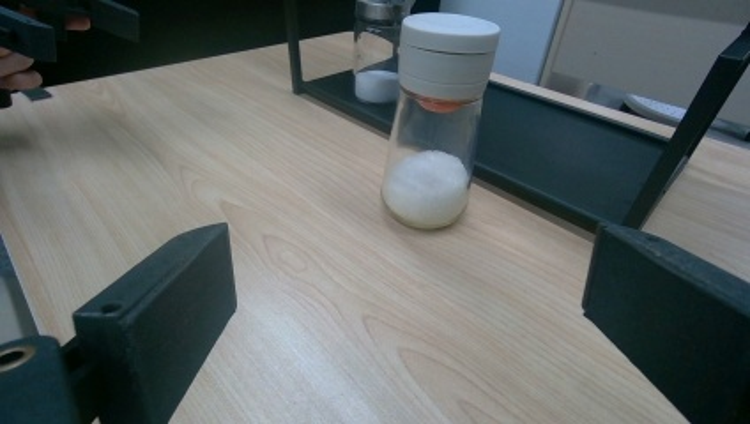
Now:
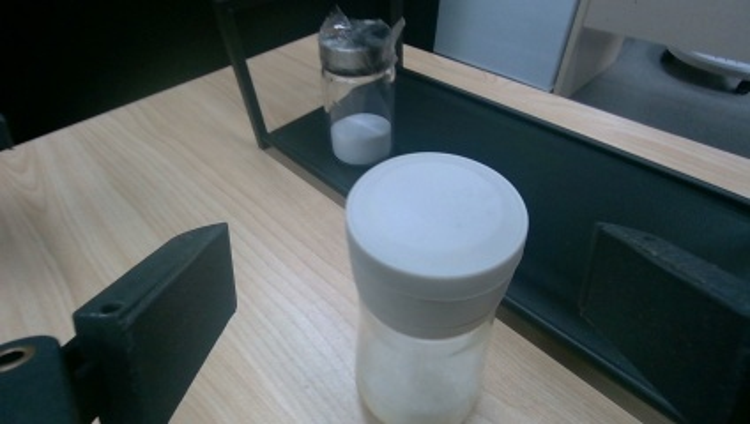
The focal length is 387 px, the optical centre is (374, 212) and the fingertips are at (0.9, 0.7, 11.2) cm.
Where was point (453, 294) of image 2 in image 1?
[464, 47]
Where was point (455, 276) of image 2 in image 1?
[465, 35]
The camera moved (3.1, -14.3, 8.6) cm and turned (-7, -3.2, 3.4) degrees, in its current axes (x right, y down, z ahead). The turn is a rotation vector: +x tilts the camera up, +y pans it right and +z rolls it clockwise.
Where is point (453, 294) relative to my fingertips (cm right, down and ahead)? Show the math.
Same point in image 1: (464, 47)
Lens distortion: small
With the camera's turn undone = (464, 47) rotated by (7, 3.2, -3.4) degrees = (481, -22)
Parallax in y = -22 - 294 = -316 px
Pixels from centre = -22 - 212 = -234 px
Depth = (focal length · move down - pixels from centre · move ahead) / parallax = (387 · (-14.3) - (-234) · 8.6) / (-316) = (-5534.1 - (-2012.4)) / (-316) = -3521.7 / (-316) = 11.1 cm
Right of the camera = (x - centre x) · depth / focal length = (453 - 374) · 11.1 / 387 = 2.3 cm
Down from the camera = (y - centre y) · depth / focal length = (294 - 212) · 11.1 / 387 = 2.4 cm
Offset = (right, down, depth) - fingertips = (2.3, 2.4, 11.1) - (0.9, 0.7, 11.2) = (1.4, 1.7, -0.1) cm
Is that point where the fingertips would close? maybe
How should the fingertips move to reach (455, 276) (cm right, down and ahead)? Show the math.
Same point in image 1: (465, 35)
Lens distortion: small
With the camera's turn undone = (465, 35) rotated by (7, 3.2, -3.4) degrees = (482, -35)
Parallax in y = -35 - 276 = -311 px
Pixels from centre = -35 - 212 = -247 px
Depth = (focal length · move down - pixels from centre · move ahead) / parallax = (387 · (-14.3) - (-247) · 8.6) / (-311) = (-5534.1 - (-2124.2)) / (-311) = -3409.9 / (-311) = 11.0 cm
Right of the camera = (x - centre x) · depth / focal length = (455 - 374) · 11.0 / 387 = 2.3 cm
Down from the camera = (y - centre y) · depth / focal length = (276 - 212) · 11.0 / 387 = 1.8 cm
Offset = (right, down, depth) - fingertips = (2.3, 1.8, 11.0) - (0.9, 0.7, 11.2) = (1.4, 1.1, -0.2) cm
Is that point where the fingertips would close? maybe
